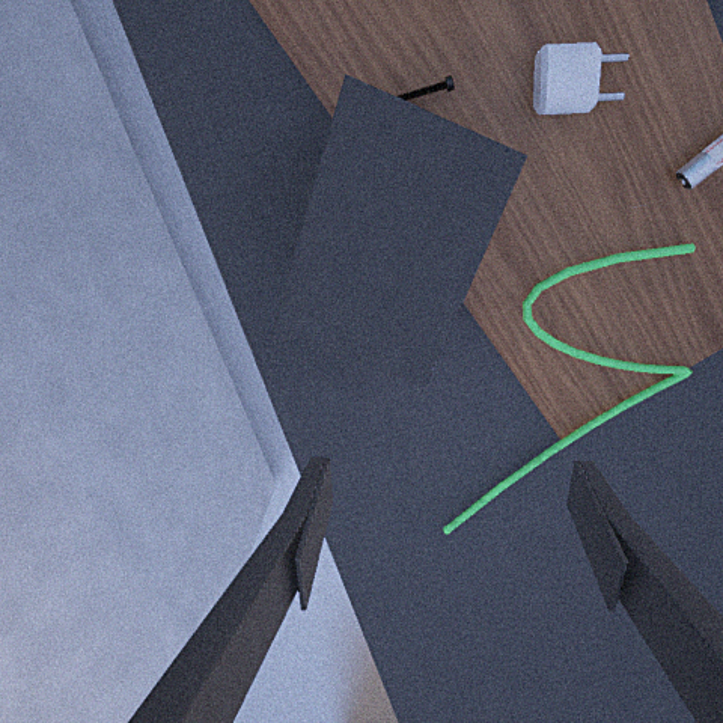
Aiming the tool tip at the plug at (571, 77) without moving forward requires 7cm to the right and 12cm up.
Aiming the tool tip at the box at (392, 234) without moving forward requires 2cm to the left and 5cm up.
Aiming the tool tip at the bolt at (430, 89) without moving forward requires 0cm to the left and 11cm up.
Aiming the tool tip at the battery at (720, 151) without moving forward requires 17cm to the right and 8cm up.
Aiming the tool tip at the spot at pixel (298, 68) without moving forward requires 8cm to the left and 12cm up.
To be level with the plug at (571, 77), the gripper must still advance 19cm.
For the fingertips to be even with the bolt at (430, 89), the arm must advance 21cm.
From the fingertips, the distance to the spot at pixel (439, 619) comes to 39cm.
